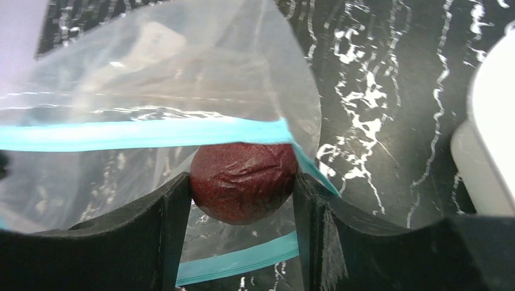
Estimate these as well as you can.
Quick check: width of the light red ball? About 5.2 cm.
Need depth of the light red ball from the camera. About 12.4 cm.
